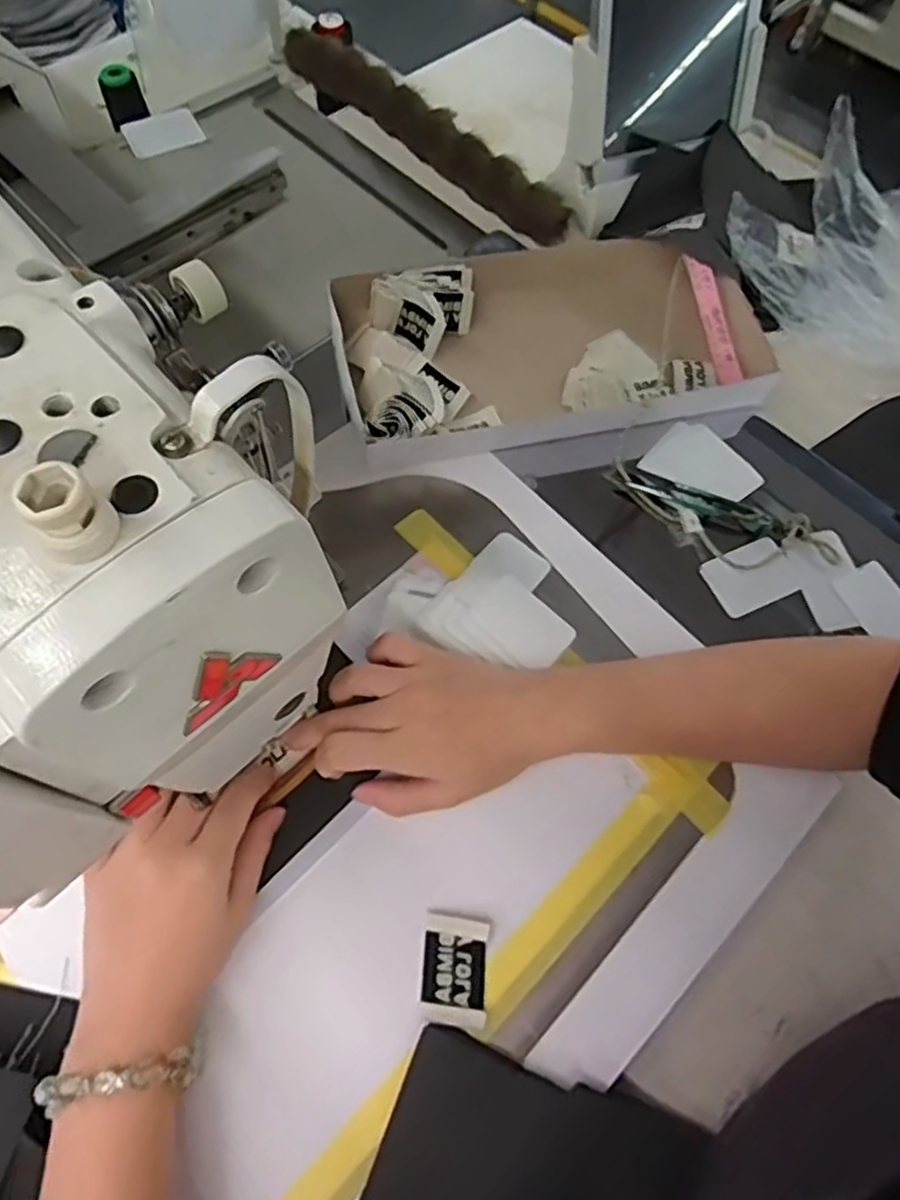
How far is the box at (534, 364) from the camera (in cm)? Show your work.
Edges: (342, 394), (763, 330)
Actual size ≈ 32.6 cm
Apparent size = √((763 - 342)² + (394 - 330)²) = 426 px
Focal length ≈ 720 px
Depth = focal length · actual size / apparent size = 720 · 32.6 / 426 = 55.1 cm
